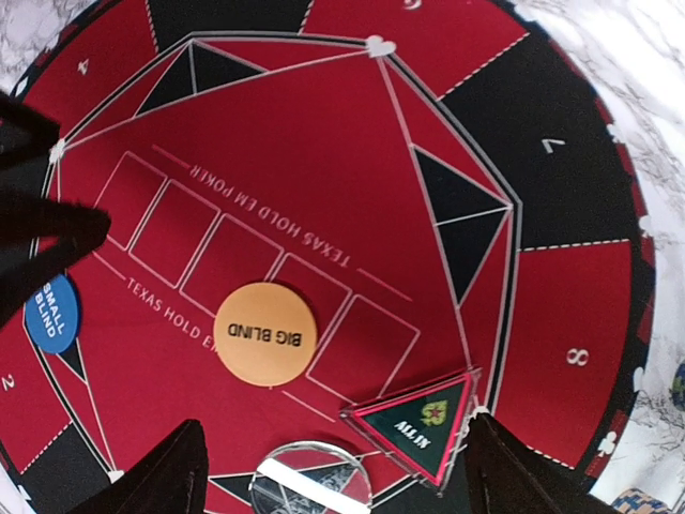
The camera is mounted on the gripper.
Which sideways direction, left or right, would bring the gripper nearer to the blue disc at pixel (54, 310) as the camera sees it?
Left

From the camera's view, which side of the blue disc, right or left, is nearer to the gripper?
Right

